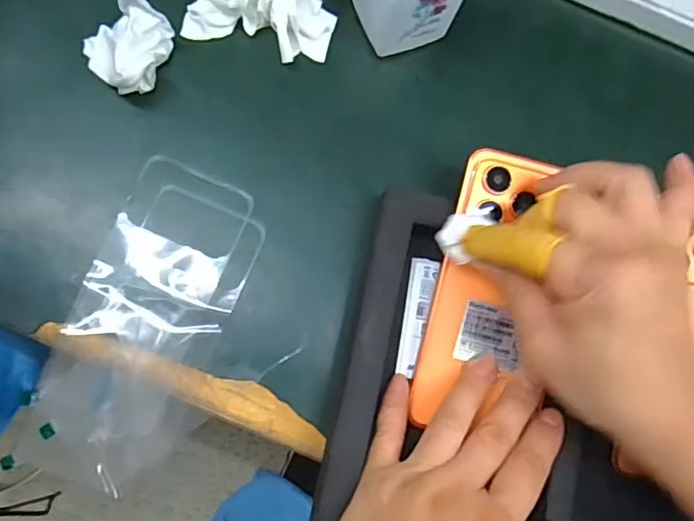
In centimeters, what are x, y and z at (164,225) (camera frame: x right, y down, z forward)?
(-11.3, -2.1, 34.0)

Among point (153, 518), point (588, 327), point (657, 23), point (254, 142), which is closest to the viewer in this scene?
point (588, 327)

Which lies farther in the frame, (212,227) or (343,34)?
(343,34)

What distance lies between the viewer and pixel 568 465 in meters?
0.322

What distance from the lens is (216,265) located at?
34.0cm

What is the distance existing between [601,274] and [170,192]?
0.795ft

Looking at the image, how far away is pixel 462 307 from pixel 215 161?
0.576 feet

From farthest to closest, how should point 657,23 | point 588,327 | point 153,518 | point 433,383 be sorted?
point 153,518 > point 657,23 > point 433,383 > point 588,327

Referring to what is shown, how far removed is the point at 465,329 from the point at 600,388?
0.084 metres

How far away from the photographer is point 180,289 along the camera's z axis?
0.332m

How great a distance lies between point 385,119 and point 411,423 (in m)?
0.194

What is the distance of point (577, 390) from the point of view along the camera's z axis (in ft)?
0.871

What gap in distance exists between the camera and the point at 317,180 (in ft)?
1.165

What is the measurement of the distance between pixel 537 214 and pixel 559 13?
194 millimetres

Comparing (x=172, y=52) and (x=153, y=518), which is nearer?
(x=172, y=52)

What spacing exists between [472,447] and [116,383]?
20.2 centimetres

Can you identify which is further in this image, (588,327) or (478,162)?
(478,162)

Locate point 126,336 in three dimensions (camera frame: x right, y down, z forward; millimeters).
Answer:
(-129, 45, 320)

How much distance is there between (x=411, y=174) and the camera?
14.42 inches

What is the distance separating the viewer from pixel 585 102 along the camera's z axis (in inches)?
15.89

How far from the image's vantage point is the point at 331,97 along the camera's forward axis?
1.220 ft

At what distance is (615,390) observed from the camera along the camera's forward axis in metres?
0.255

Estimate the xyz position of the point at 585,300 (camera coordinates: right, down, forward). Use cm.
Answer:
(10.1, 1.7, 25.0)
